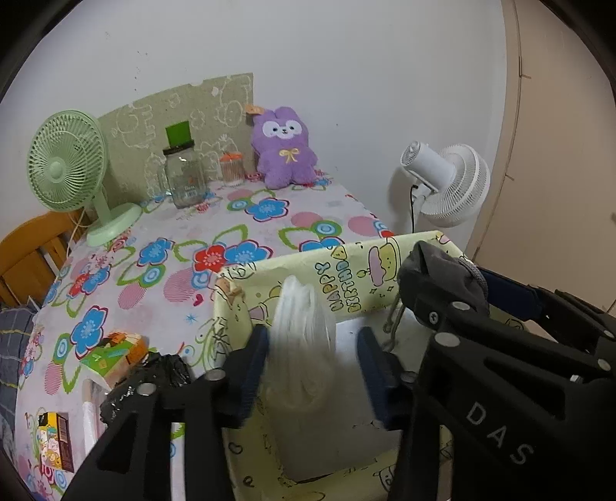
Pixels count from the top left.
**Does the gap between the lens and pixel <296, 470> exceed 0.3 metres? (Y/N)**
N

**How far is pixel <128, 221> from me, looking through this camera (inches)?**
16.3 inches

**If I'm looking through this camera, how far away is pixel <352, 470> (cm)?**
12.7 centimetres

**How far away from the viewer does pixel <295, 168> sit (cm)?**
48.0 centimetres

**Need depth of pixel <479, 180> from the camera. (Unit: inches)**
19.1 inches

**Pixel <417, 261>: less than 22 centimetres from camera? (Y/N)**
Y

